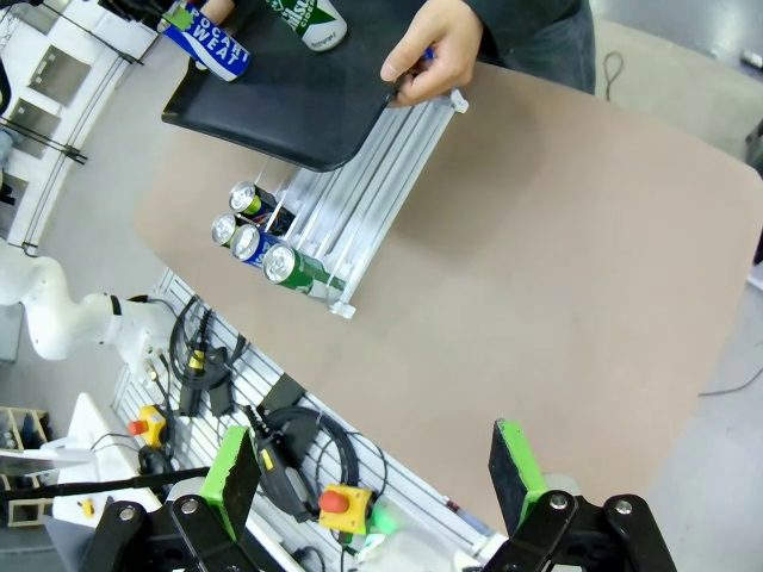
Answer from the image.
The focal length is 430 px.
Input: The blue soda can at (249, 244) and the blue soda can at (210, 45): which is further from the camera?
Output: The blue soda can at (249, 244)
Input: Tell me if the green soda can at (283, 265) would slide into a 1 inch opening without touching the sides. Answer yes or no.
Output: No
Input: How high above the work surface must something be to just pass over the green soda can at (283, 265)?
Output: 6 inches
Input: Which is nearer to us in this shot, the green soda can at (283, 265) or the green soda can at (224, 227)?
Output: The green soda can at (283, 265)
